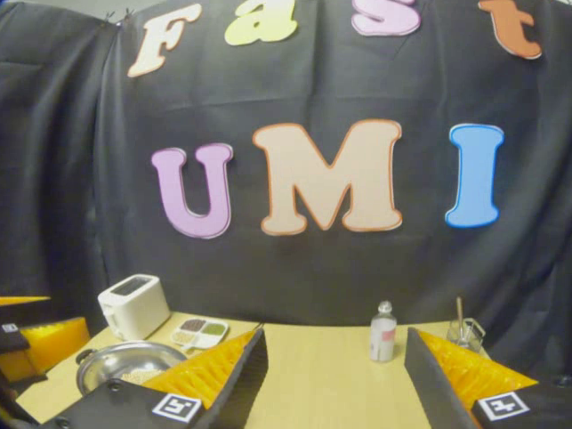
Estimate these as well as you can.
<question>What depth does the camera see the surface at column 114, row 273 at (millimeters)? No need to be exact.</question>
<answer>904 millimetres</answer>
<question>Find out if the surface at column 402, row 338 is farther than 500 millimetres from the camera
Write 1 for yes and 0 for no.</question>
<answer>1</answer>
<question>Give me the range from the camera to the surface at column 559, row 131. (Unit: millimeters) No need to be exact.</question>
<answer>516 millimetres</answer>
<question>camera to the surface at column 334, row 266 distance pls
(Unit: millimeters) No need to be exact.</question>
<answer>770 millimetres</answer>
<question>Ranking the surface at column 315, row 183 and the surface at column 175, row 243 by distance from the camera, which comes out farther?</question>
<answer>the surface at column 175, row 243</answer>
